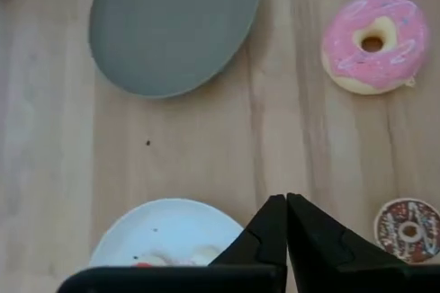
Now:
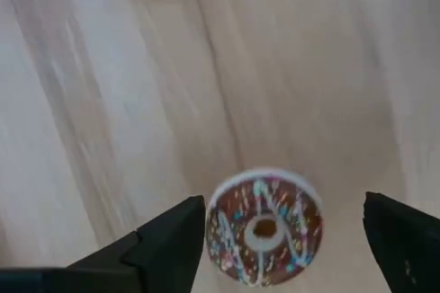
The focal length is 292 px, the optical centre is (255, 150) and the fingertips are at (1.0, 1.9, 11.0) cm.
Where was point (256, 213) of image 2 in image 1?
[408, 219]
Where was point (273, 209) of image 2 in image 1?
[418, 218]
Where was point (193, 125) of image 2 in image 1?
[374, 169]
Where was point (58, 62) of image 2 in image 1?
[313, 131]
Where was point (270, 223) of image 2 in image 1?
[413, 228]
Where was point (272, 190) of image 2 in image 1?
[419, 207]
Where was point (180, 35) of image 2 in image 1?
[374, 126]
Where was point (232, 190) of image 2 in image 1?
[396, 203]
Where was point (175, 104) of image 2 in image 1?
[366, 158]
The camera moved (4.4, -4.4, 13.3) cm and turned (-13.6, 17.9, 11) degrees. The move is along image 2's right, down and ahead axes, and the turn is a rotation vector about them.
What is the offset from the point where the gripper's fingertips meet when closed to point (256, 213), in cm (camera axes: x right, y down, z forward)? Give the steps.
Match in image 1: (408, 219)
Lens distortion: small
With the camera's turn undone = (408, 219) rotated by (13.6, -17.9, -11) degrees = (306, 126)
Disparity in y = 126 - 213 = -87 px
Pixels from centre = 126 - 150 = -24 px
Depth = (focal length × move down - pixels from centre × move ahead) / disparity = (292 × (-4.4) - (-24) × 13.3) / (-87) = (-1284.8 - (-319.2)) / (-87) = -965.6 / (-87) = 11.1 cm
Right of the camera = (x - centre x) × depth / focal length = (256 - 255) × 11.1 / 292 = 0.0 cm
Down from the camera = (y - centre y) × depth / focal length = (213 - 150) × 11.1 / 292 = 2.4 cm
Offset = (right, down, depth) - fingertips = (0.0, 2.4, 11.1) - (1.0, 1.9, 11.0) = (-1.0, 0.5, 0.1) cm
Would closing now pinch that exact spot? yes
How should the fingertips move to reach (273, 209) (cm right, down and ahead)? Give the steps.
Match in image 1: (418, 218)
Lens distortion: small
With the camera's turn undone = (418, 218) rotated by (13.6, -17.9, -11) degrees = (314, 124)
Disparity in y = 124 - 209 = -85 px
Pixels from centre = 124 - 150 = -26 px
Depth = (focal length × move down - pixels from centre × move ahead) / disparity = (292 × (-4.4) - (-26) × 13.3) / (-85) = (-1284.8 - (-345.8)) / (-85) = -939 / (-85) = 11.0 cm
Right of the camera = (x - centre x) × depth / focal length = (273 - 255) × 11.0 / 292 = 0.7 cm
Down from the camera = (y - centre y) × depth / focal length = (209 - 150) × 11.0 / 292 = 2.2 cm
Offset = (right, down, depth) - fingertips = (0.7, 2.2, 11.0) - (1.0, 1.9, 11.0) = (-0.3, 0.3, 0.0) cm
Would closing now pinch that exact spot? yes
